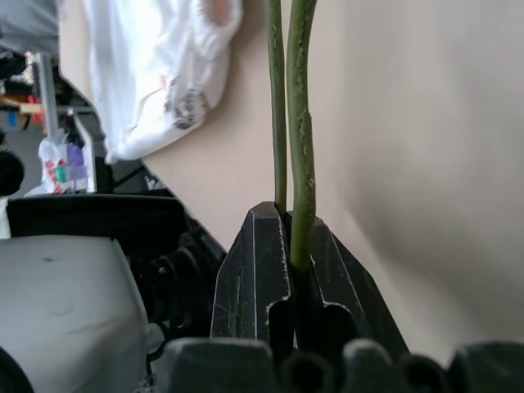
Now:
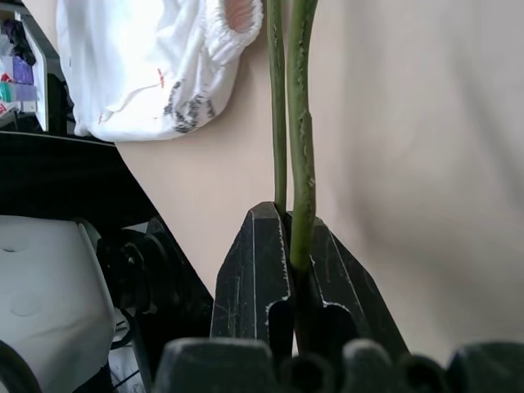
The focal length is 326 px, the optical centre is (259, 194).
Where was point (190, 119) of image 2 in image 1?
[187, 113]
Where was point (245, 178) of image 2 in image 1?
[240, 152]
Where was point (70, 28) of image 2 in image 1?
[99, 85]
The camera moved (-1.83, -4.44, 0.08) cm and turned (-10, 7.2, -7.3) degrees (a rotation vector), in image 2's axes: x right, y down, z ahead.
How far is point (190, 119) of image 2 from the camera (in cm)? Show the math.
Same point in image 1: (187, 113)
Lens distortion: small
Corrected for the turn = (187, 113) rotated by (10, -7.2, 7.3) degrees = (152, 33)
Disparity in y = 33 − 119 = -86 px
Pixels from centre = 33 − 194 = -161 px
Depth = (focal length × move down − pixels from centre × move ahead) ÷ disparity = (326 × (-4.44) − (-161) × 0.08) ÷ (-86) = (-1447.44 − (-12.88)) ÷ (-86) = -1434.56 ÷ (-86) = 16.7 cm
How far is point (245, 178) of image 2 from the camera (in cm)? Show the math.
Same point in image 1: (240, 152)
Lens distortion: small
Corrected for the turn = (240, 152) rotated by (10, -7.2, 7.3) degrees = (206, 86)
Disparity in y = 86 − 178 = -92 px
Pixels from centre = 86 − 194 = -108 px
Depth = (focal length × move down − pixels from centre × move ahead) ÷ disparity = (326 × (-4.44) − (-108) × 0.08) ÷ (-92) = (-1447.44 − (-8.64)) ÷ (-92) = -1438.8 ÷ (-92) = 15.6 cm
